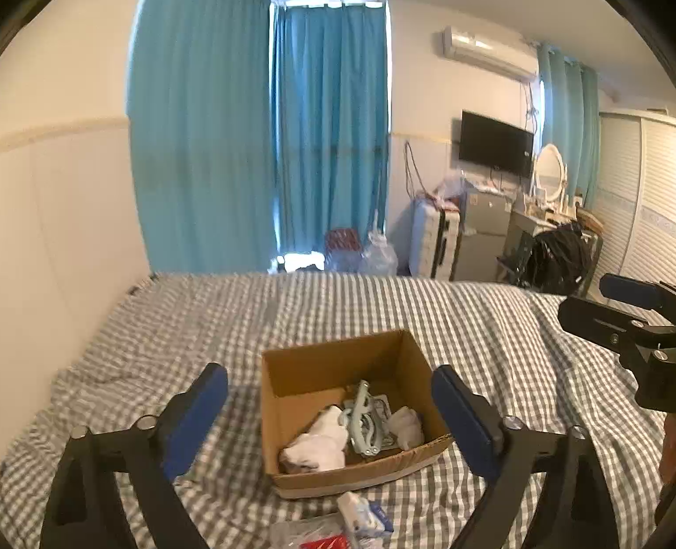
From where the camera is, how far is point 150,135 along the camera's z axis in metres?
0.649

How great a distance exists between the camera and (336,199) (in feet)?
7.321

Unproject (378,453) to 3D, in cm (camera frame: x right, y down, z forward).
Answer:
(5.6, 23.8, 30.3)

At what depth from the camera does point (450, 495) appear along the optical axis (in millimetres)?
240

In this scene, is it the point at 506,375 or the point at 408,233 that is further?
the point at 408,233

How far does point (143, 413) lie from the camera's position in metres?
0.290

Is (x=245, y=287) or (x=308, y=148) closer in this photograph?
(x=245, y=287)

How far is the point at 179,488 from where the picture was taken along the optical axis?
0.219m

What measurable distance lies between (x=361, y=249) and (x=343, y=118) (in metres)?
1.107

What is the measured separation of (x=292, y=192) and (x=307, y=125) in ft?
1.921

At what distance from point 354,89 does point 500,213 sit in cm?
147.0

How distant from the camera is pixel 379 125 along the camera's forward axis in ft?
6.341

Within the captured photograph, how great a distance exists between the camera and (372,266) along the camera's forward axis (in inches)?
64.73

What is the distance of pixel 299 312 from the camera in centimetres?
55.7

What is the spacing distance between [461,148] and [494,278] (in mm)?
1047

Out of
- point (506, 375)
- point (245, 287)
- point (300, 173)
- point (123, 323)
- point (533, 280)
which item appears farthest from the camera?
point (300, 173)

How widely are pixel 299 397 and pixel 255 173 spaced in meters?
1.598

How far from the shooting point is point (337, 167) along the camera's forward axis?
211.2 centimetres

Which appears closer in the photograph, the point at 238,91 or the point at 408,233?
the point at 238,91

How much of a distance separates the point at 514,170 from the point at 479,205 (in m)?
0.638

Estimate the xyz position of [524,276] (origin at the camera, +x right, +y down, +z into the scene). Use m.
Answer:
(0.977, -0.004, 1.180)

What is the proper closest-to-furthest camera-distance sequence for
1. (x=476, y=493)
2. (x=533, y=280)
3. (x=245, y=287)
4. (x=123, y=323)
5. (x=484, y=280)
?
(x=476, y=493)
(x=123, y=323)
(x=245, y=287)
(x=533, y=280)
(x=484, y=280)

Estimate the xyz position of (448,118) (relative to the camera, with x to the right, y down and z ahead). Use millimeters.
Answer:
(880, -1255, 1773)
